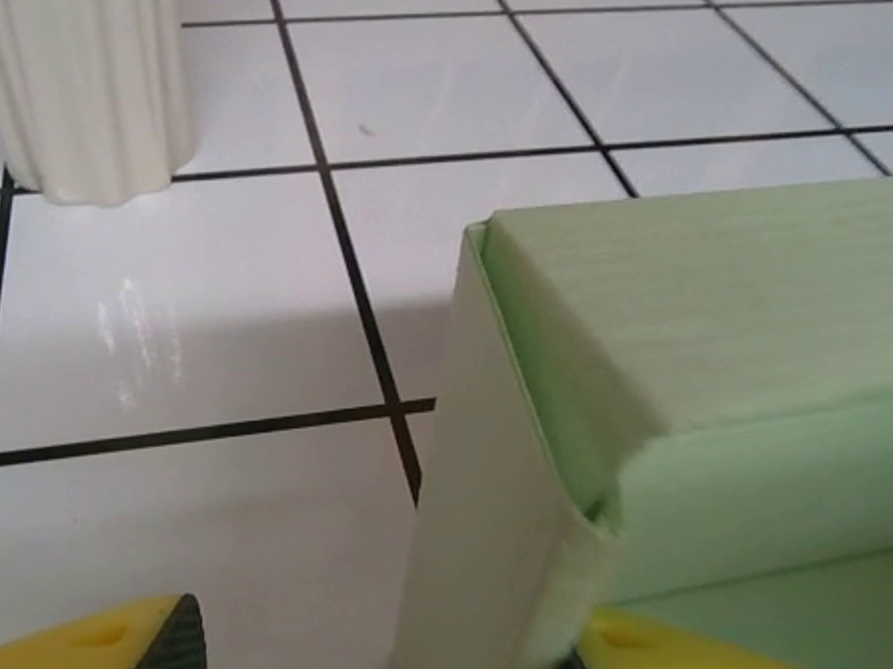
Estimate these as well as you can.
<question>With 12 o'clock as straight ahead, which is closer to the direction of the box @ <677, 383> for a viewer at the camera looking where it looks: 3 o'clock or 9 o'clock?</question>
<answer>3 o'clock</answer>
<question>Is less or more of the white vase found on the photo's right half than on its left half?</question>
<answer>less</answer>
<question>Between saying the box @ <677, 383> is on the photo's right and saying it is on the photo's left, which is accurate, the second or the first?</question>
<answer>the first</answer>
